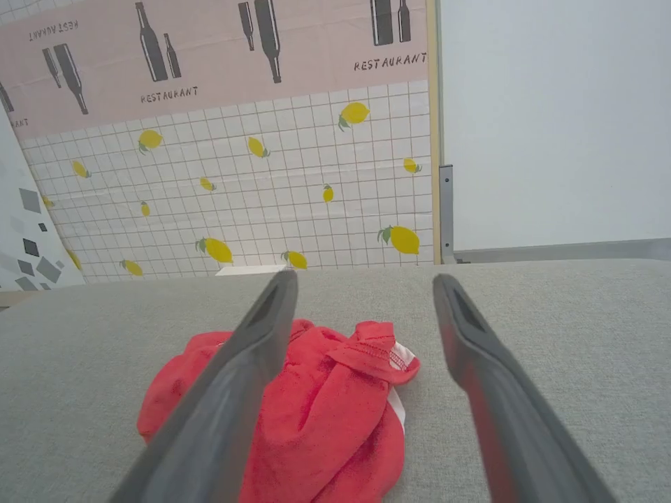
**Question:** how far apart point (17, 238) and point (112, 200)
I need it in mm. Answer in JSON.
**Answer:** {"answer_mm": 467}

**Question:** how far apart point (638, 130) and point (139, 273)
I need it in mm. Answer in JSON.
**Answer:** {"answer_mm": 1557}

**Question:** how far apart point (98, 438) and point (446, 193)
I need it in mm. Answer in JSON.
**Answer:** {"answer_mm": 888}

**Question:** Relative to the camera, is point (446, 193) nearer than point (112, 200)? Answer in JSON.
**Answer:** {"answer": true}

**Question:** Please compare point (98, 438) and point (638, 130) and say which is nearer to the camera. Answer in JSON.
**Answer:** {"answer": "point (98, 438)"}

**Question:** What's the distance from my viewpoint to point (139, 273)? I need it in mm. Answer in JSON.
**Answer:** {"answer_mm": 1210}

**Question:** Work out how far point (17, 238) is from the camera's viewpoint. I need it in mm. Answer in JSON.
**Answer:** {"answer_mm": 1248}

